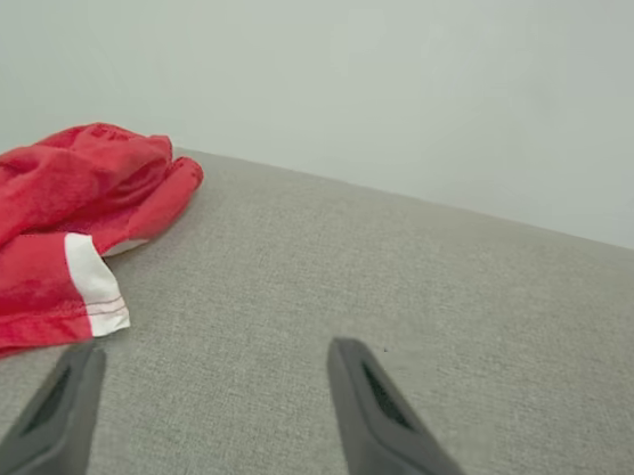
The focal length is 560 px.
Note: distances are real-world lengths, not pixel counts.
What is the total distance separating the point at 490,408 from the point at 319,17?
0.529 m

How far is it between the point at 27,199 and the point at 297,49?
19.70 inches

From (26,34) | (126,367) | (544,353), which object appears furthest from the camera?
(26,34)

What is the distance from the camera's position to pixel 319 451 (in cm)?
22.7

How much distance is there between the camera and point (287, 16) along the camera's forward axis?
679 mm

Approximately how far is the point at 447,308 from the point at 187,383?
0.161 meters

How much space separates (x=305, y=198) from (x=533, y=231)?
18.2 centimetres

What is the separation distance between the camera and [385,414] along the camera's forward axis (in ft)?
0.279

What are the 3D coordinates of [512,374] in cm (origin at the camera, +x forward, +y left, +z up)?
(29.4, -9.3, -6.7)

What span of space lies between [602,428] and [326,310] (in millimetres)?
135

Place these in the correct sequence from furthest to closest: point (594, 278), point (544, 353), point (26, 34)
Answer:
point (26, 34)
point (594, 278)
point (544, 353)

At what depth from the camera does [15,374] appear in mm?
224

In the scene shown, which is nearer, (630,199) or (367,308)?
(367,308)

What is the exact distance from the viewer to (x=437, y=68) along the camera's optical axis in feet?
2.269

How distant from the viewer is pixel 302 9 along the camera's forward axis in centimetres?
67.4

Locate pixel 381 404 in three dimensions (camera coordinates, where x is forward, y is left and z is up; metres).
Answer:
(0.087, -0.009, -0.025)

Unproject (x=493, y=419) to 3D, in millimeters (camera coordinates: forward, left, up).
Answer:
(264, -76, -81)

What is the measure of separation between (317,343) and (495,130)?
20.03 inches

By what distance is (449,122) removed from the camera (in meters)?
0.714

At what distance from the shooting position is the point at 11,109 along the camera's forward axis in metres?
0.755

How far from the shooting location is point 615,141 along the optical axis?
2.332ft

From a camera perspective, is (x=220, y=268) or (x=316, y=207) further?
(x=316, y=207)

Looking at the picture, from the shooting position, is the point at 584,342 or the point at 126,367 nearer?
the point at 126,367
